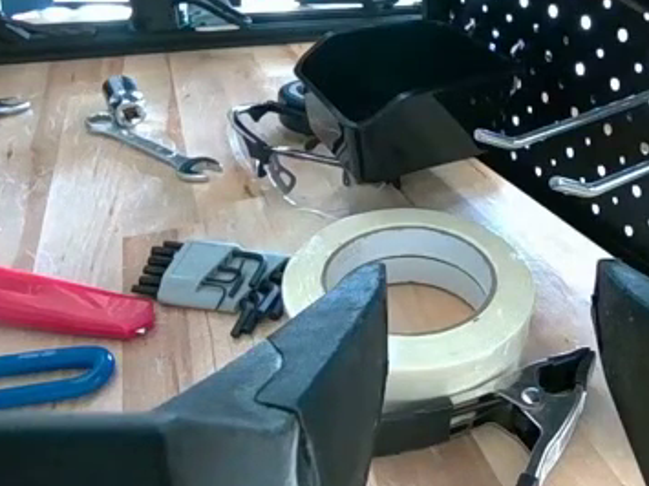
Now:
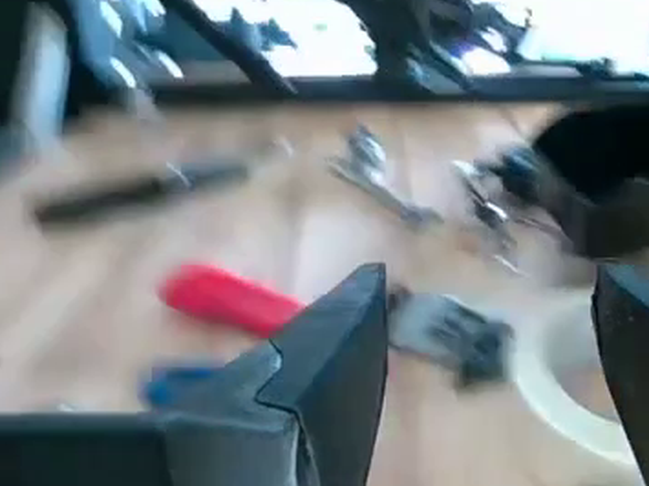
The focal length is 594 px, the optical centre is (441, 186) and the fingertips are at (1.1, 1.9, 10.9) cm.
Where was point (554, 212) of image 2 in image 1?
[327, 141]
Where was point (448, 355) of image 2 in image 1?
[224, 301]
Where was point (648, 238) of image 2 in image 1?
[426, 157]
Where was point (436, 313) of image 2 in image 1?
[209, 261]
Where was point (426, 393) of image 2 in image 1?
[200, 345]
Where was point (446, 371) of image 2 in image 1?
[223, 318]
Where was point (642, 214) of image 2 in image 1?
[417, 133]
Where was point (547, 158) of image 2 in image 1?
[311, 83]
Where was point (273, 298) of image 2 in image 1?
[23, 281]
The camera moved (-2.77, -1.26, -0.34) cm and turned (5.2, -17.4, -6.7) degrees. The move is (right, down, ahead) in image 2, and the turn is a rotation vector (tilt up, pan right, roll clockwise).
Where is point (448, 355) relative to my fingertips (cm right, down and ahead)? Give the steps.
In image 1: (224, 301)
Lens distortion: small
Without the rotation = (224, 301) rotated by (-5.2, 17.4, 6.7) degrees = (397, 334)
Disparity in x = 397 - 448 = -51 px
Pixels from centre = 397 - 441 = -44 px
Depth = (focal length * move right - pixels from centre * move ahead) / disparity = (594 * (-2.77) - (-44) * (-0.34)) / (-51) = (-1645.38 - 14.96) / (-51) = -1660.34 / (-51) = 32.6 cm
Right of the camera = (x - centre x) * depth / focal length = (448 - 441) * 32.6 / 594 = 0.4 cm
Down from the camera = (y - centre y) * depth / focal length = (355 - 186) * 32.6 / 594 = 9.3 cm
From the fingertips = (right, down, depth) - fingertips = (0.4, 9.3, 32.6) - (1.1, 1.9, 10.9) = (-0.7, 7.4, 21.7) cm
Would the fingertips close on that exact spot? no
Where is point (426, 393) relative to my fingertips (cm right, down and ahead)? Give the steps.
In image 1: (200, 345)
Lens distortion: small
Without the rotation = (200, 345) rotated by (-5.2, 17.4, 6.7) degrees = (370, 372)
Disparity in x = 370 - 426 = -56 px
Pixels from centre = 370 - 441 = -71 px
Depth = (focal length * move right - pixels from centre * move ahead) / disparity = (594 * (-2.77) - (-71) * (-0.34)) / (-56) = (-1645.38 - 24.14) / (-56) = -1669.52 / (-56) = 29.8 cm
Right of the camera = (x - centre x) * depth / focal length = (426 - 441) * 29.8 / 594 = -0.8 cm
Down from the camera = (y - centre y) * depth / focal length = (393 - 186) * 29.8 / 594 = 10.4 cm
From the fingertips = (right, down, depth) - fingertips = (-0.8, 10.4, 29.8) - (1.1, 1.9, 10.9) = (-1.9, 8.5, 18.9) cm
Would the fingertips close on that exact spot? no
